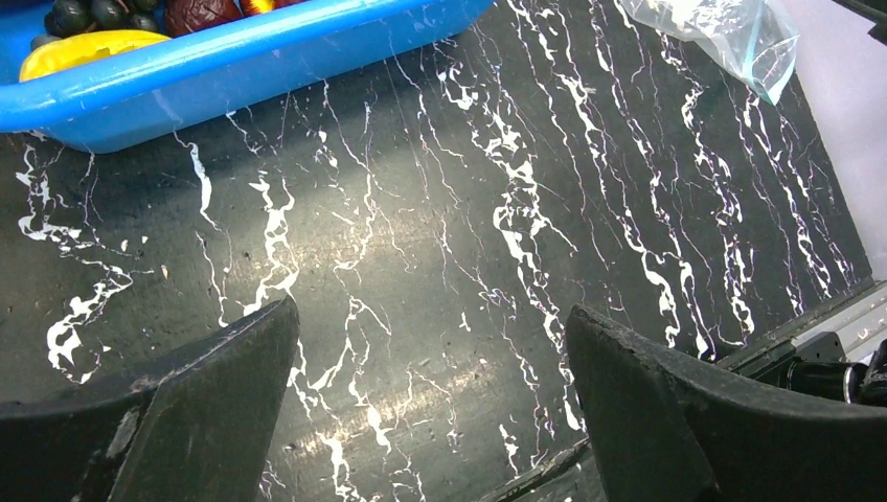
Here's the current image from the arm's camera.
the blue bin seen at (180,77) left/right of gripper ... Left
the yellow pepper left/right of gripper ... Left
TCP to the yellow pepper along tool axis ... 17 centimeters
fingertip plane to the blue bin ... 11 centimeters
